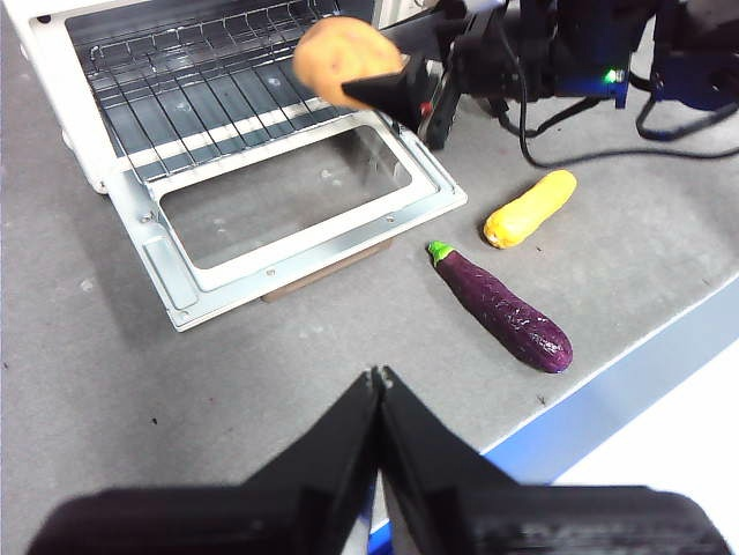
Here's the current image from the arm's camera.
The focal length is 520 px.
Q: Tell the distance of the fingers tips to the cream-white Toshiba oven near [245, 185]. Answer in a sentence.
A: The straight-line distance between the gripper tips and the cream-white Toshiba oven near [245, 185] is 0.442 meters.
